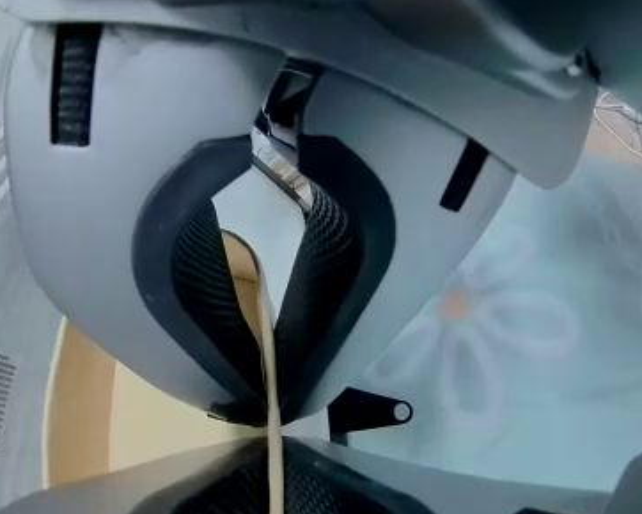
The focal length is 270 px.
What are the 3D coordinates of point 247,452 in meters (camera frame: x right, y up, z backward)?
(-0.021, -0.059, -0.066)

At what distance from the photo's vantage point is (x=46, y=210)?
38 mm

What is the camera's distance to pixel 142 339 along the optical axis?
61mm

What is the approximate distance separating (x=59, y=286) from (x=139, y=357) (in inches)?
1.23

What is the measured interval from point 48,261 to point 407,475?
0.325 ft

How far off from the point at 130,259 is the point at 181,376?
4.6 centimetres

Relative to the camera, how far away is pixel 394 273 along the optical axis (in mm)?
74

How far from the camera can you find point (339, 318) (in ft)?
0.263

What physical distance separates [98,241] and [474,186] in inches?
3.44

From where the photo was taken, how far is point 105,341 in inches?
2.25

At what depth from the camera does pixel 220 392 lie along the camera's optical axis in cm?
8.2

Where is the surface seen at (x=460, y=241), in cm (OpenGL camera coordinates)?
(3.9, 0.5, -7.3)

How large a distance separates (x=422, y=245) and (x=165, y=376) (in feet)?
0.285

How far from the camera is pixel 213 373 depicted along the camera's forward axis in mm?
76

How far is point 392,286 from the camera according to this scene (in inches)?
2.98

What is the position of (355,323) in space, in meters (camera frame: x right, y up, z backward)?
(0.011, -0.020, -0.080)

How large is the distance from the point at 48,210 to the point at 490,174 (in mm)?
99

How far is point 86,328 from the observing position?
0.175 feet
